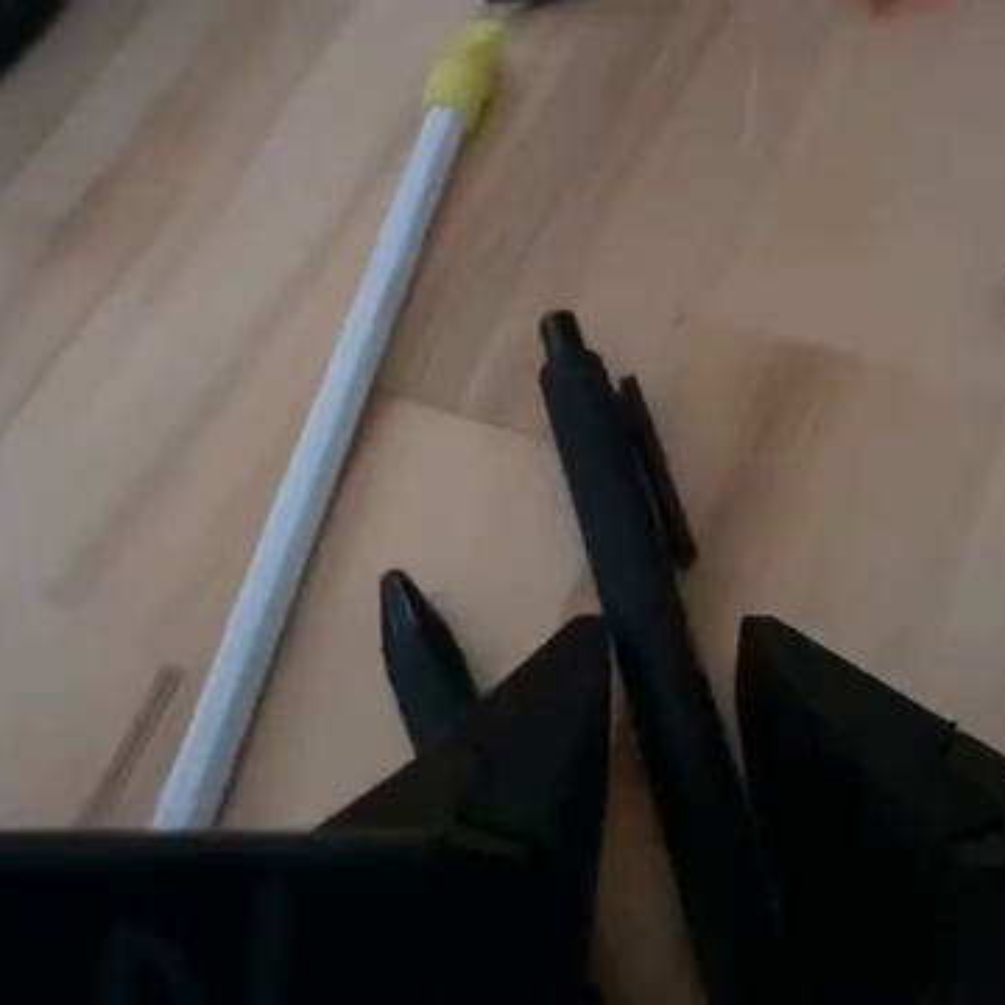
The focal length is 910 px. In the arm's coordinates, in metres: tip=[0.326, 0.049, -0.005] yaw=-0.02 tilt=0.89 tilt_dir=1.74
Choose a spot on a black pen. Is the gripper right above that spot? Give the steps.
Black pen: at (643, 629)
Spot straight below the gripper: (689, 669)
Offset right in the image ≈ -0.005 m
Offset up in the image ≈ 0.004 m
Image right, in the arm's axes = (cos(yaw), sin(yaw)) = (cos(-0.02), sin(-0.02)) = (1.000, -0.020)
Image up, in the arm's axes = (-sin(yaw), cos(yaw)) = (0.020, 1.000)
Move = offset right × image right + offset up × image up = -0.005 × (1.000, -0.020) + 0.004 × (0.020, 1.000) = (-0.005, 0.004) m
Target = tip + move = (0.326, 0.049) + (-0.005, 0.004) = (0.321, 0.053) m
Length of the move = √((-0.005)² + 0.004²) = 0.006 m
Lined up (within 0.02 m)? 0.006 < 0.02, so yes
